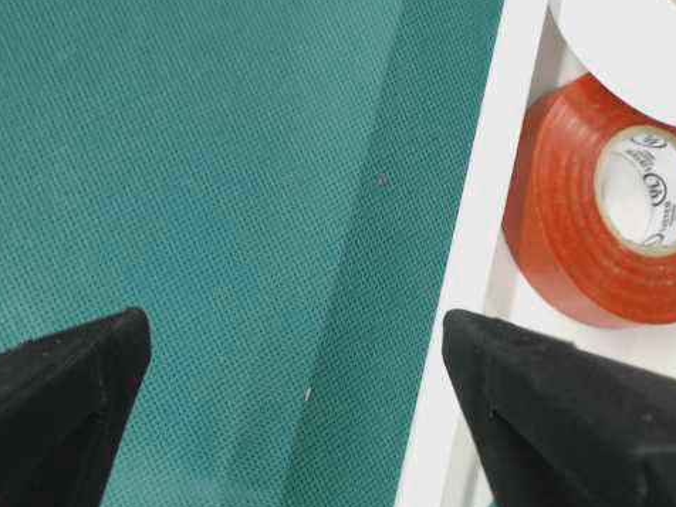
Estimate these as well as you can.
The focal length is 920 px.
The camera's distance to point x=520, y=286 comes out to 0.260 meters.
In this image, the depth of point x=421, y=294 is roughly 0.253 meters.
The actual distance between point x=421, y=294 and point x=262, y=41 is close to 0.080 meters.
Relative to the camera, point x=262, y=41 sits at a depth of 0.245 meters.
Along the camera's viewing axis, point x=227, y=26 is 0.242 meters out.
In camera coordinates, point x=155, y=74 has a depth of 0.233 meters.
The depth of point x=333, y=40 is 0.253 meters.
